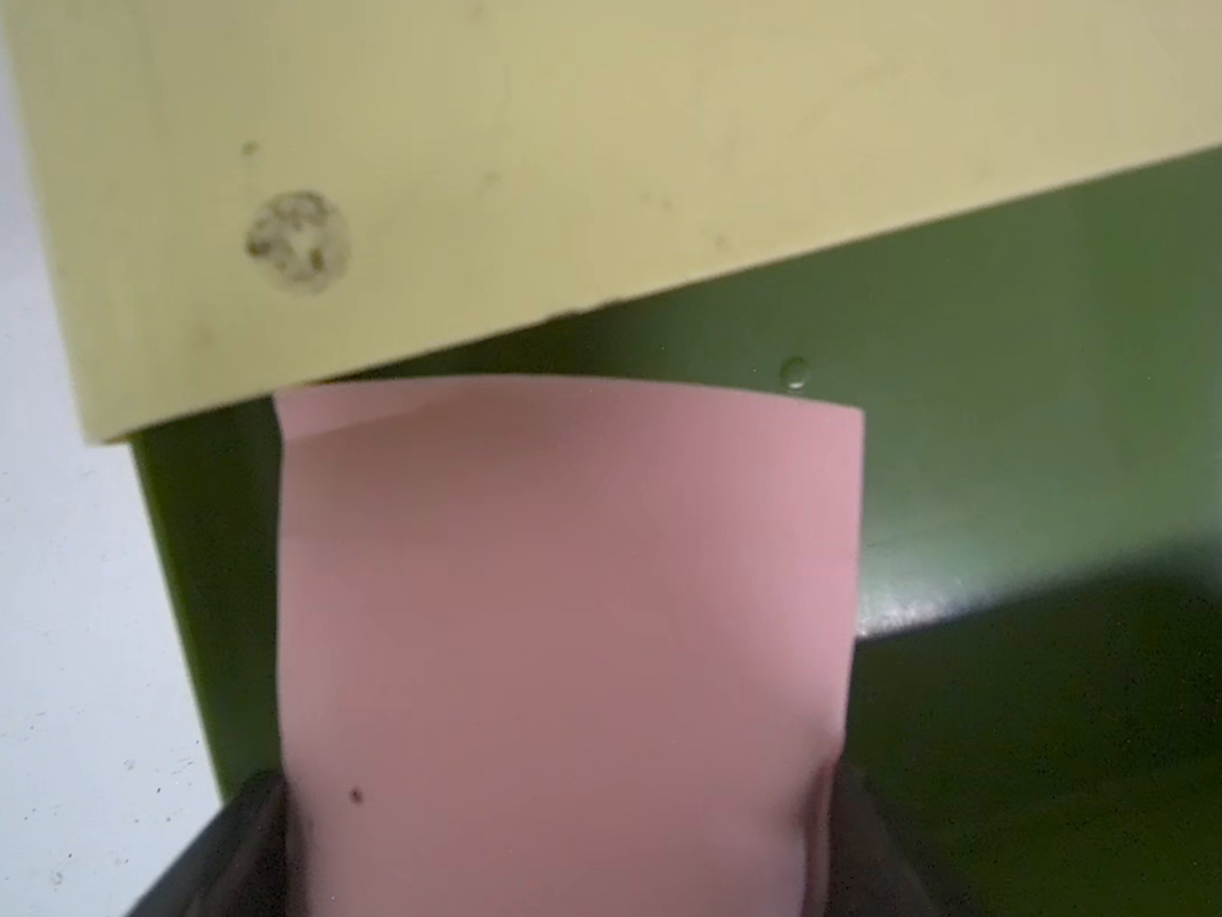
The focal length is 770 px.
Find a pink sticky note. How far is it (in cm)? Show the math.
Position in the image: (575, 558)
Opposite edges: (280, 722), (842, 722)
Span in pixels = 842 - 280 = 562 px
Real span ≈ 6.4 cm
Depth = focal length * real span / span in pixels = 770 * 6.4 / 562 = 8.8 cm
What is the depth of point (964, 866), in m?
0.146
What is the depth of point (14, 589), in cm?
28.7
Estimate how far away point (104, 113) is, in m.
0.071
